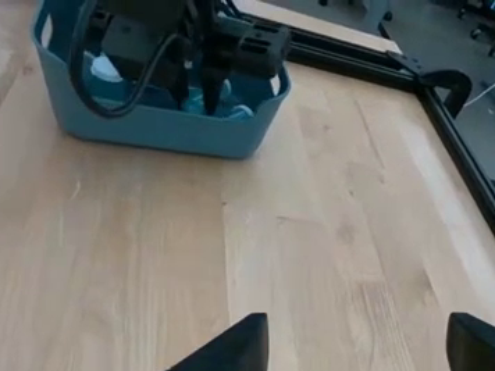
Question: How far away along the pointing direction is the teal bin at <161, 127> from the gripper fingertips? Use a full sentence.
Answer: Projected onto the approach axis, the distance from the fingertips to the teal bin at <161, 127> comes to 29.8 cm.

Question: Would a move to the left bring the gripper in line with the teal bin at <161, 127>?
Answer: yep

